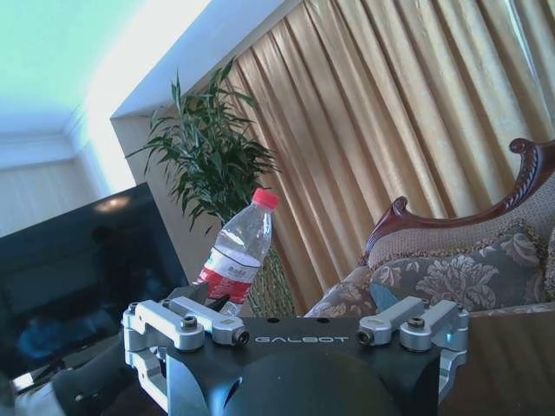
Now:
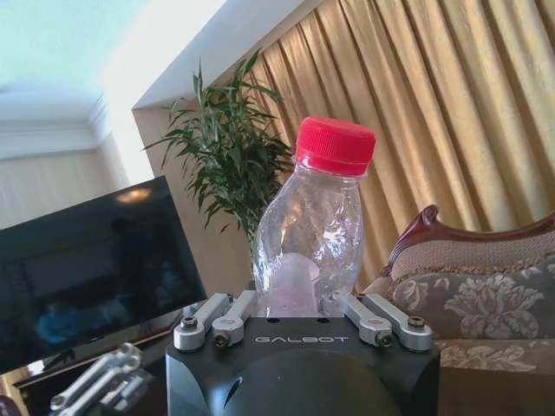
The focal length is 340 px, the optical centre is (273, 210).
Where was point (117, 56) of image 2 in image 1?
[94, 67]
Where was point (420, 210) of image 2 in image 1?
[391, 202]
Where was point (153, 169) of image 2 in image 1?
[135, 176]
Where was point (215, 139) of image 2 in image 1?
[196, 145]
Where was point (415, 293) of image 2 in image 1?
[390, 277]
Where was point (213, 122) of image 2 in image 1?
[193, 128]
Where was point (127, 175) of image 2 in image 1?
[108, 183]
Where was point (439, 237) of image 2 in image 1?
[409, 225]
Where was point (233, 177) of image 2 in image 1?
[215, 180]
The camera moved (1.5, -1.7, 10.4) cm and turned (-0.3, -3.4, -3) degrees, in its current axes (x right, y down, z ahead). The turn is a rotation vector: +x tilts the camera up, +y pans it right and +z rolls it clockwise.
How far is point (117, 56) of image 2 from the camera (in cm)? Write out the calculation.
Match in image 1: (94, 67)
Lens distortion: small
Without the rotation = (94, 67) rotated by (0.3, 3.4, 3) degrees = (126, 61)
Parallax in x = 126 − 117 = 9 px, too small to triangulate
Depth by eye ≈ 234.8 cm
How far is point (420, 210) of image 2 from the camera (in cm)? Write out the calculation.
Match in image 1: (391, 202)
Lens distortion: small
Without the rotation = (391, 202) rotated by (0.3, 3.4, 3) degrees = (414, 207)
Parallax in x = 414 − 420 = -6 px, too small to triangulate
Depth by eye ≈ 212.3 cm
